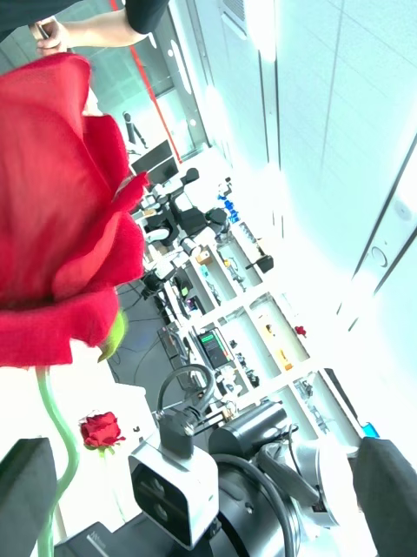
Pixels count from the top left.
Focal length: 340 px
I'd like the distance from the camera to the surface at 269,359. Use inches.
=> 205.4 in
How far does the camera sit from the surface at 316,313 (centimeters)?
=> 539.1 cm
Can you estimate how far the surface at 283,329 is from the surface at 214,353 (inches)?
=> 90.9 in
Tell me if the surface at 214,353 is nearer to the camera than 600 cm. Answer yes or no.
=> yes
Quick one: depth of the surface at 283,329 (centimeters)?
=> 538.6 cm
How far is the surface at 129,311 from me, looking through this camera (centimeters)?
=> 417.4 cm
